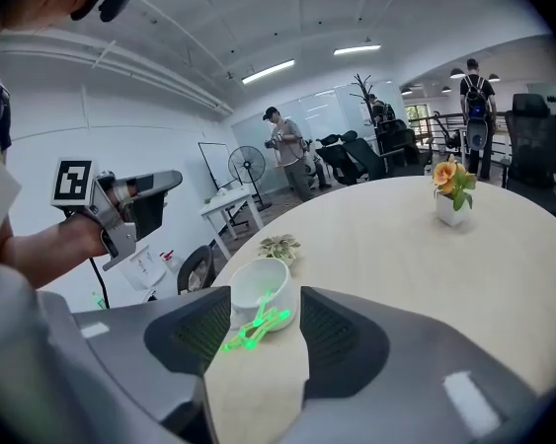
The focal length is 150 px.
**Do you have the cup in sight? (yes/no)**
Yes

